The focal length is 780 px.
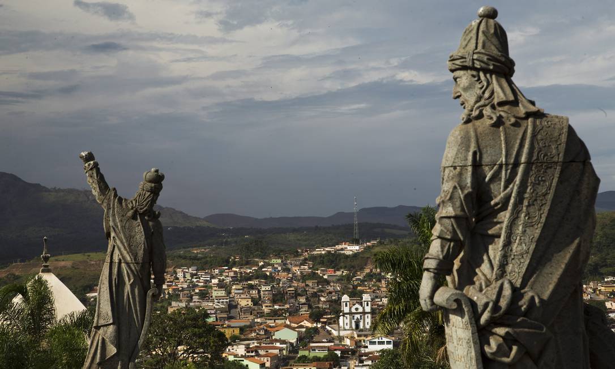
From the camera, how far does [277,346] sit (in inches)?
2491

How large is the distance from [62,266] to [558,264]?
67872mm

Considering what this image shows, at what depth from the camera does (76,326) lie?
425 inches

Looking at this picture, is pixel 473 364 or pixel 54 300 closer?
pixel 473 364

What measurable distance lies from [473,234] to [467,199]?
0.24 metres

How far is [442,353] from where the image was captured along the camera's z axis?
12.9 meters

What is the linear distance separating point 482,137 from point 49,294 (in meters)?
10.4

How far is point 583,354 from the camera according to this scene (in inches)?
165

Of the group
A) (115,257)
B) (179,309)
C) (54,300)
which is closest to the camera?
(115,257)

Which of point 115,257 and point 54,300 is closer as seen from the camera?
point 115,257

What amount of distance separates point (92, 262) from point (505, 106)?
7099cm

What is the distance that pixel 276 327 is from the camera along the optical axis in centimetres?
7406

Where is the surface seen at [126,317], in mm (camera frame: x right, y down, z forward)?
(-1485, 1095, 6391)

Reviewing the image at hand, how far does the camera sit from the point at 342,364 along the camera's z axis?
59.5 meters

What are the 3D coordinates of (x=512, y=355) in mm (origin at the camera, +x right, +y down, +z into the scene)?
(1049, 875, 3979)

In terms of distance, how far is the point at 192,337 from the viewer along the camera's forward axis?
29.5 metres

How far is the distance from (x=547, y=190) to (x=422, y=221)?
10027 millimetres

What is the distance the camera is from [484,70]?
426 centimetres

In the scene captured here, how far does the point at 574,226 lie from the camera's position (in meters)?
4.15

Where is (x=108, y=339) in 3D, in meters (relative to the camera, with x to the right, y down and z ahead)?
(-1.61, 1.25, 6.29)

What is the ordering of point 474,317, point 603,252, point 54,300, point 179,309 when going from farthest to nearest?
point 603,252
point 179,309
point 54,300
point 474,317

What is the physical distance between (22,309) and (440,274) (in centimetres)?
947

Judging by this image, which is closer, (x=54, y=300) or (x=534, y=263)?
(x=534, y=263)
